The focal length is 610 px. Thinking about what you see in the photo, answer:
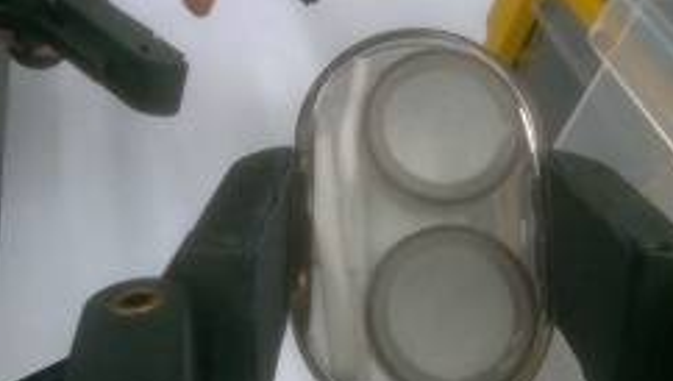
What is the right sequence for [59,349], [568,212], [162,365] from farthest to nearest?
[59,349], [568,212], [162,365]

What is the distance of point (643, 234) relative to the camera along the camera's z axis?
0.068 metres

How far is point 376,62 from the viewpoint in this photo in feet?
0.275

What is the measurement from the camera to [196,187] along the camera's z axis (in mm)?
328

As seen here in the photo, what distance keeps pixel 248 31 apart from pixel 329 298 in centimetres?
35.3

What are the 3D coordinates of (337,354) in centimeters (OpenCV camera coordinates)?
(0.0, 2.0, 7.5)

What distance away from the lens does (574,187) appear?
0.079 m

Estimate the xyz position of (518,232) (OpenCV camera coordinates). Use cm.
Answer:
(2.5, 0.6, 8.1)

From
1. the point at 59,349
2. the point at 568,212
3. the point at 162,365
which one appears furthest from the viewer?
the point at 59,349

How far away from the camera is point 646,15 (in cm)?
14.3

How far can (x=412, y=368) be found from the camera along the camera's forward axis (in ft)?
0.243

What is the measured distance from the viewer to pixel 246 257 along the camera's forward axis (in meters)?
0.068

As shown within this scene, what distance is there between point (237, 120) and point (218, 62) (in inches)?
1.93

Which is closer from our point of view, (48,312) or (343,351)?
(343,351)

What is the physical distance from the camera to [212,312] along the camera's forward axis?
69 mm

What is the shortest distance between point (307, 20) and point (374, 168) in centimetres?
35.9

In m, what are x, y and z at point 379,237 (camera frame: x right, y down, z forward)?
(0.006, 0.006, 0.078)

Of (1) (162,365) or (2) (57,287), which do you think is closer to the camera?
(1) (162,365)

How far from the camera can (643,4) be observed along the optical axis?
14.5 cm

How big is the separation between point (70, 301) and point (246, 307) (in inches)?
9.60

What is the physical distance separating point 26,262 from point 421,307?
0.265 metres

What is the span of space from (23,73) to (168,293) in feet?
1.114

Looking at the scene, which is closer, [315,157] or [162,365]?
[162,365]
